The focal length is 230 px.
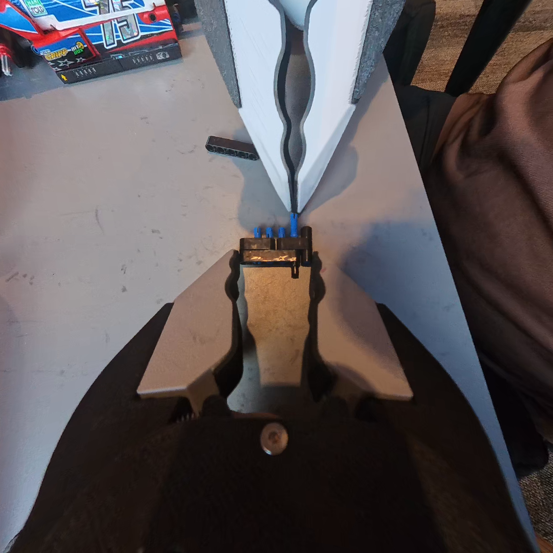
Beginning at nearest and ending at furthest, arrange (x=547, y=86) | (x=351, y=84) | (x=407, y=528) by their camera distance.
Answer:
(x=407, y=528)
(x=351, y=84)
(x=547, y=86)

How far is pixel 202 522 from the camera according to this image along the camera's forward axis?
0.039 meters

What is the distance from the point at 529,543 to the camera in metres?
0.040

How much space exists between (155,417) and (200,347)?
0.85 inches

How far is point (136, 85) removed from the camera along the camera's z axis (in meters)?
0.187

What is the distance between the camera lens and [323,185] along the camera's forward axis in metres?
0.167

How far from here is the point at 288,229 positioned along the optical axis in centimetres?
16.0

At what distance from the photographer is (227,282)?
0.104 metres

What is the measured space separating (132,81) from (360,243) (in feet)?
0.730

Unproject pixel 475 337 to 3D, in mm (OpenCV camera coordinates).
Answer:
(185, 57, 215)

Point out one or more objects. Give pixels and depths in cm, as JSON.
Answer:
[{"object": "loose black beam", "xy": [230, 148], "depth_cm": 16.5}, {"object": "small black lego assembly", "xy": [275, 244], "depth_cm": 15.1}, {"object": "grey table", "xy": [119, 209], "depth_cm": 16.2}]

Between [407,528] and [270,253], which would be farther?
[270,253]

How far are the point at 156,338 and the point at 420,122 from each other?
357mm

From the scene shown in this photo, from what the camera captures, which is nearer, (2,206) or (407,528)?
(407,528)

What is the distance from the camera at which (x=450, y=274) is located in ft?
0.498

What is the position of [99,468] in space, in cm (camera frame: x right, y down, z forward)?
(-3.7, 4.0, 4.9)

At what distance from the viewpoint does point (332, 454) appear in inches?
1.87

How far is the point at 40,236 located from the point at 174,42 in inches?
7.12
